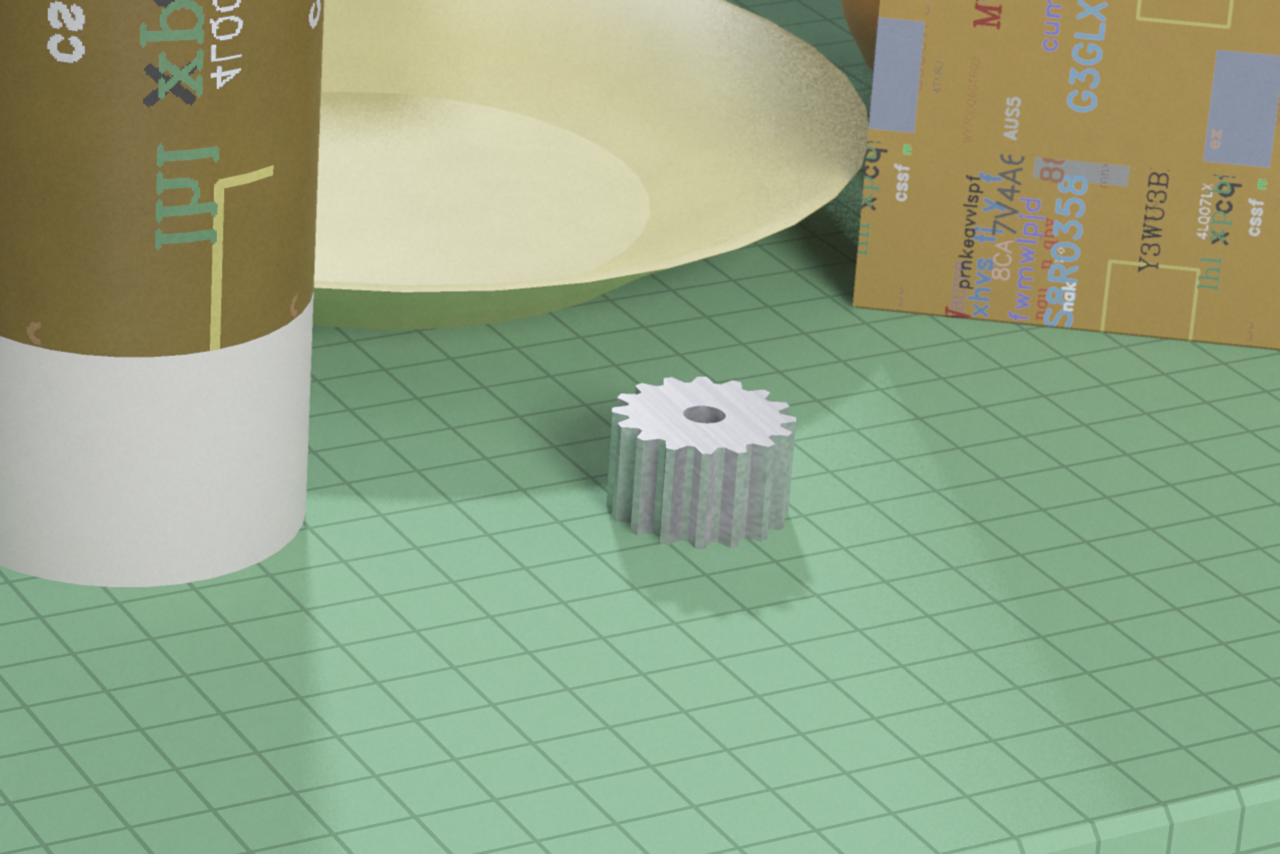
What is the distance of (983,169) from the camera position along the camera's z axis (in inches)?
33.06

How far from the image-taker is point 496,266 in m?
0.852

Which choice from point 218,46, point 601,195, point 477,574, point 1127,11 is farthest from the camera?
point 601,195

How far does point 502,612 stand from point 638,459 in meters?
0.040

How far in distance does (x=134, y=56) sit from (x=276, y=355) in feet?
0.197

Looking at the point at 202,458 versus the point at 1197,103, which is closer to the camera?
the point at 202,458

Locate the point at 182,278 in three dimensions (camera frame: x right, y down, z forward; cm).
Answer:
(-7.1, -2.3, 71.3)

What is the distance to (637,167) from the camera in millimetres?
900

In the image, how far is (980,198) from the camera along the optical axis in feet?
2.763

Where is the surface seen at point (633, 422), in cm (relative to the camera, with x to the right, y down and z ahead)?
(-0.1, -0.1, 76.1)

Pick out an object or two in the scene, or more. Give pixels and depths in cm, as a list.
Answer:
- gear [700,462]: 75.3 cm

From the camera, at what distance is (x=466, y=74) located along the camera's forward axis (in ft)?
3.062

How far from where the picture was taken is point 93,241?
0.709m

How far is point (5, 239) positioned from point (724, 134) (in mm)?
219

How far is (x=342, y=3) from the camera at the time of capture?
944 mm

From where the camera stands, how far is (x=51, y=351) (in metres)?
0.718

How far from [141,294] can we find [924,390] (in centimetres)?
16.9

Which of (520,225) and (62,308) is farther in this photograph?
(520,225)
